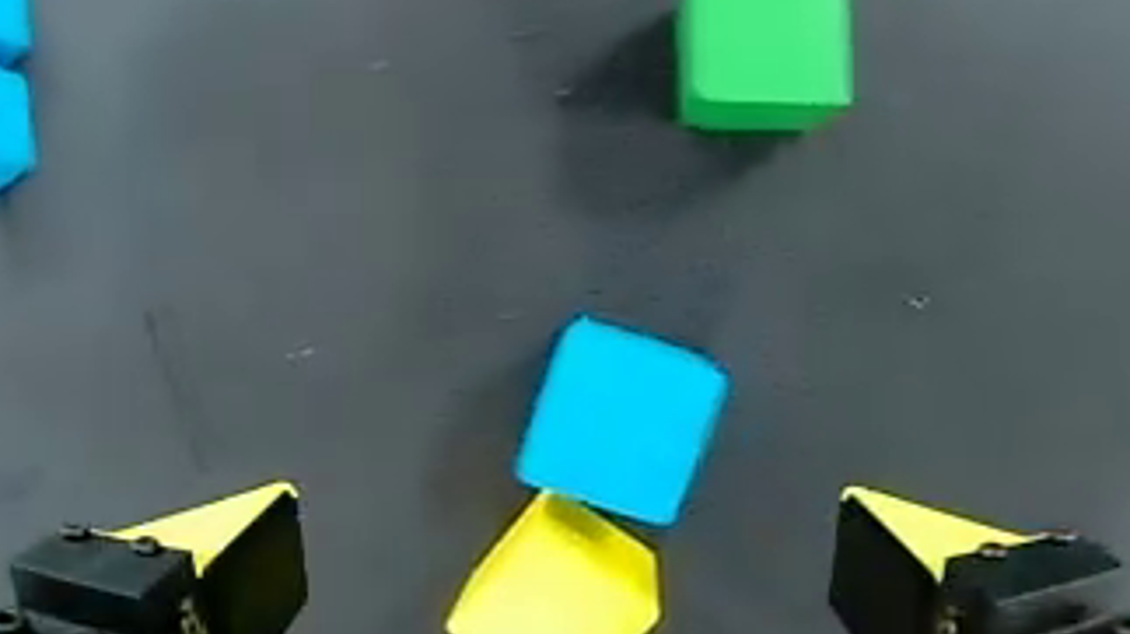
Query: Does a band rising from the image's bottom edge touch the yellow cube at (558, 600) before it touches the blue cube at (627, 404)?
Result: yes
Query: If I put my fingers on the left side of the yellow cube at (558, 600), from the camera's view, are they between the yellow cube at (558, 600) and the green cube at (760, 12)?
Result: no
Query: Suppose the picture is spun 180°: on which side of the green cube at (760, 12) does the yellow cube at (558, 600) land, right or left?
Result: right
